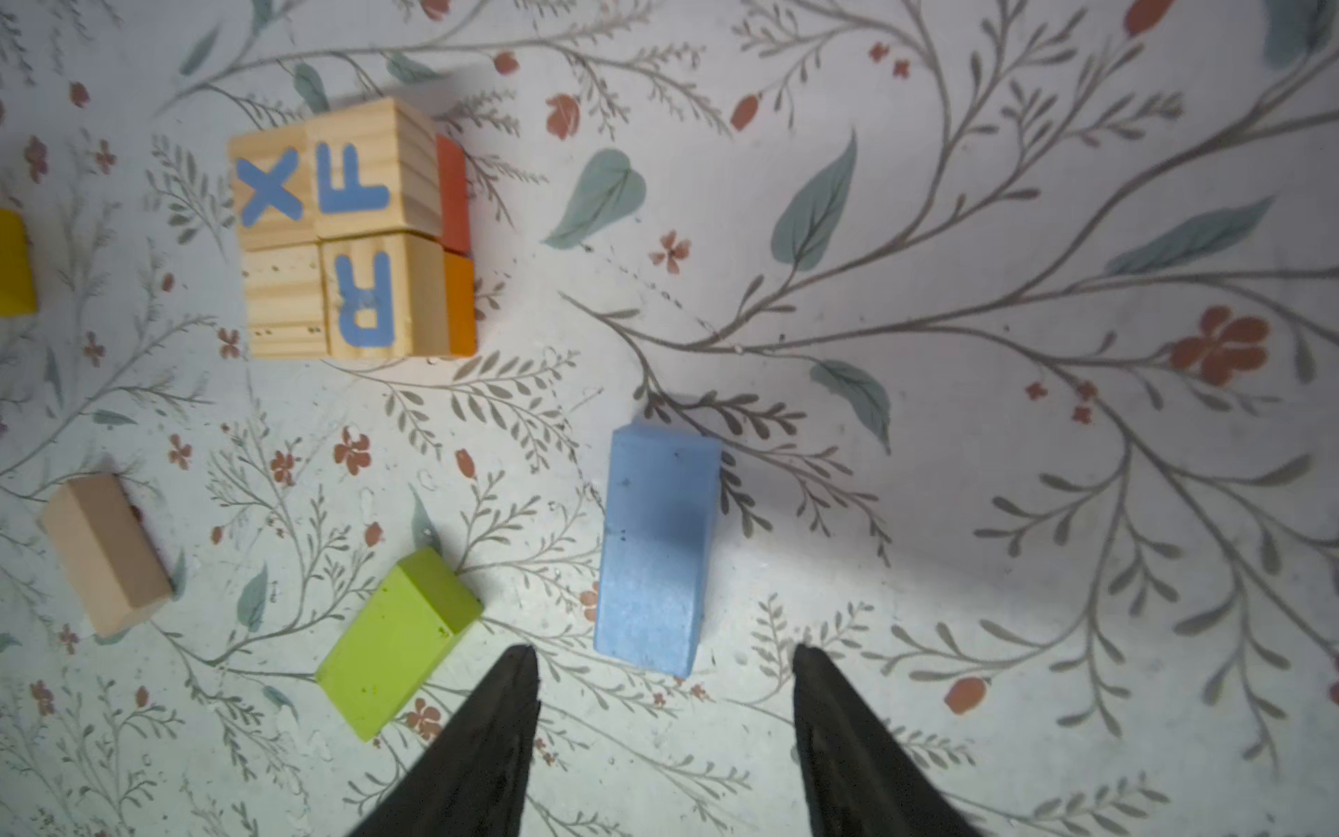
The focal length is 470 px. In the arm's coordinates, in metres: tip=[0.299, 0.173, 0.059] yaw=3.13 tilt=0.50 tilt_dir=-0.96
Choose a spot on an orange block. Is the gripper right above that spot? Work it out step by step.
Orange block: pixel (453, 187)
Spot straight below the gripper: (695, 604)
Error right in the image ≈ -0.074 m
Error up in the image ≈ 0.109 m
Image right, in the arm's axes = (cos(yaw), sin(yaw)) = (cos(3.13), sin(3.13)) = (-1.000, 0.012)
Image up, in the arm's axes = (-sin(yaw), cos(yaw)) = (-0.012, -1.000)
Move = error right * image right + error up * image up = -0.074 * (-1.000, 0.012) + 0.109 * (-0.012, -1.000) = (0.073, -0.110) m
Goal = tip + move = (0.299, 0.173) + (0.073, -0.110) = (0.372, 0.063) m
Distance to move = sqrt(0.073^2 + (-0.110)^2) = 0.132 m
Lined up (within 0.02 m)? 0.132 >= 0.02, so no
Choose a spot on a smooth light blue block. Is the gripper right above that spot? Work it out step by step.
Smooth light blue block: pixel (662, 463)
Spot straight below the gripper: (695, 604)
Error right in the image ≈ -0.008 m
Error up in the image ≈ 0.035 m
Image right, in the arm's axes = (cos(yaw), sin(yaw)) = (cos(3.13), sin(3.13)) = (-1.000, 0.012)
Image up, in the arm's axes = (-sin(yaw), cos(yaw)) = (-0.012, -1.000)
Move = error right * image right + error up * image up = -0.008 * (-1.000, 0.012) + 0.035 * (-0.012, -1.000) = (0.008, -0.035) m
Goal = tip + move = (0.299, 0.173) + (0.008, -0.035) = (0.307, 0.138) m
Distance to move = sqrt(0.008^2 + (-0.035)^2) = 0.036 m
Lined up (within 0.02 m)? 0.036 >= 0.02, so no
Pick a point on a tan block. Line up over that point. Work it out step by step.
Tan block: pixel (281, 274)
Spot straight below the gripper: (695, 604)
Error right in the image ≈ -0.115 m
Error up in the image ≈ 0.084 m
Image right, in the arm's axes = (cos(yaw), sin(yaw)) = (cos(3.13), sin(3.13)) = (-1.000, 0.012)
Image up, in the arm's axes = (-sin(yaw), cos(yaw)) = (-0.012, -1.000)
Move = error right * image right + error up * image up = -0.115 * (-1.000, 0.012) + 0.084 * (-0.012, -1.000) = (0.114, -0.085) m
Goal = tip + move = (0.299, 0.173) + (0.114, -0.085) = (0.413, 0.088) m
Distance to move = sqrt(0.114^2 + (-0.085)^2) = 0.142 m
Lined up before moving (within 0.02 m)? 0.142 >= 0.02, so no
